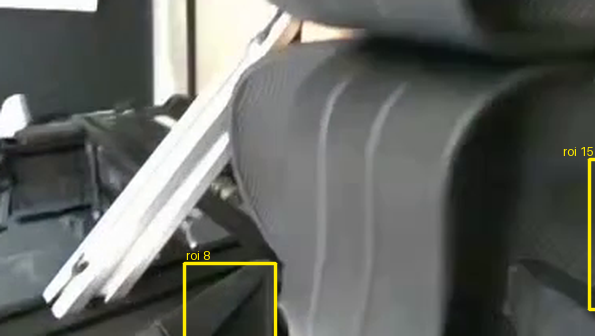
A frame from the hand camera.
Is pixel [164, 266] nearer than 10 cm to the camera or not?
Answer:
no
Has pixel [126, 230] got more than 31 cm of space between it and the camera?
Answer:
no
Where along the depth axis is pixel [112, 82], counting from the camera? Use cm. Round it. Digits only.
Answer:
175
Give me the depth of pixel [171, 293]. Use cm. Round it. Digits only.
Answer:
21
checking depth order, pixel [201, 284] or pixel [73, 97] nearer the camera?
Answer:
pixel [201, 284]
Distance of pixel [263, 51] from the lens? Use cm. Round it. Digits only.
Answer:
22
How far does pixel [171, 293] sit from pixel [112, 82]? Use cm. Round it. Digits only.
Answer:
167
